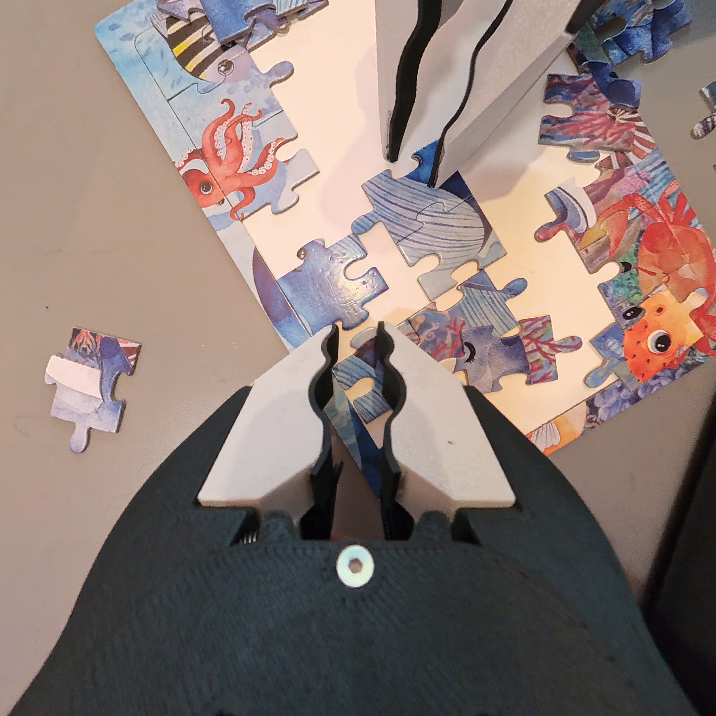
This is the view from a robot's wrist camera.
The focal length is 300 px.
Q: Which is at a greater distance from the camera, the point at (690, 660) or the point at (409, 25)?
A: The point at (690, 660).
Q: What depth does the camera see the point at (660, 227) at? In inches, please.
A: 6.1 inches.
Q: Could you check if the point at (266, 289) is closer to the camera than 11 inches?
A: Yes.
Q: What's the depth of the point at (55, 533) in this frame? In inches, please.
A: 6.1 inches.
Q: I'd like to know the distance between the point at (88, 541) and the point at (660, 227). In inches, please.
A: 13.3 inches.
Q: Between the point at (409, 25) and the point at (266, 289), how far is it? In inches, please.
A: 4.5 inches.
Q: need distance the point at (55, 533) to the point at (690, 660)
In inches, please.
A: 12.5 inches.
